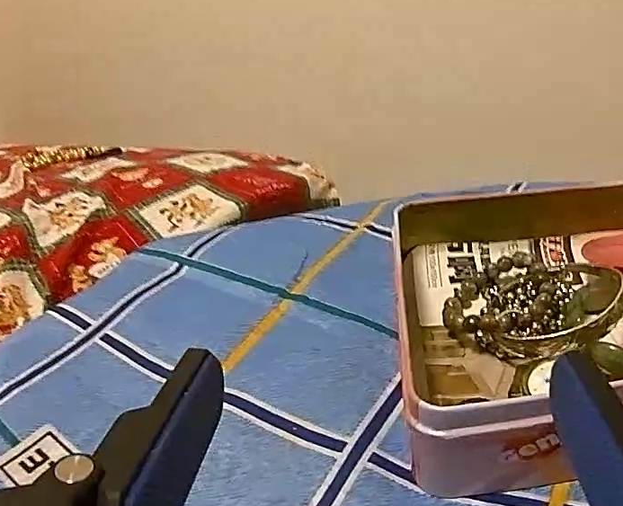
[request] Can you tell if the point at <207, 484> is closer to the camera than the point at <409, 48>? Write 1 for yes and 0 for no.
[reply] 1
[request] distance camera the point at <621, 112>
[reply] Approx. 1109 mm
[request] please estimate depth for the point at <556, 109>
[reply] Approx. 1171 mm
